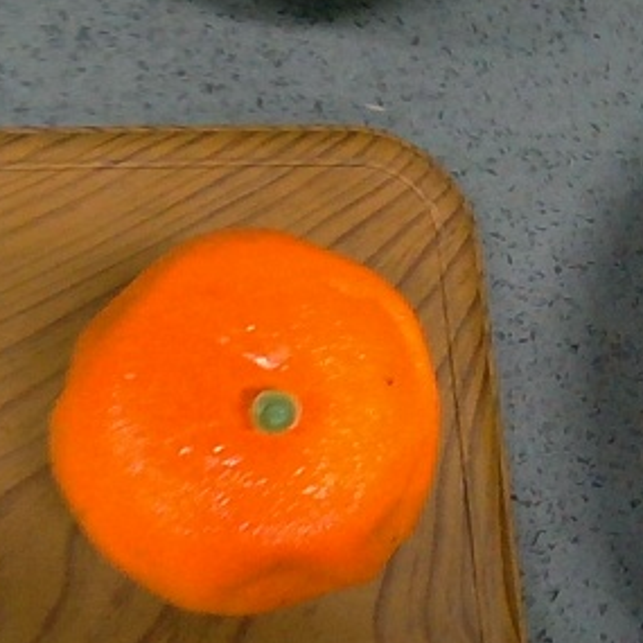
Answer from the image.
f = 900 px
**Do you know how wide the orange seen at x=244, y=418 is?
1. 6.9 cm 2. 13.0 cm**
1

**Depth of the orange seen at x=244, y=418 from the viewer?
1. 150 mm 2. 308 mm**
1

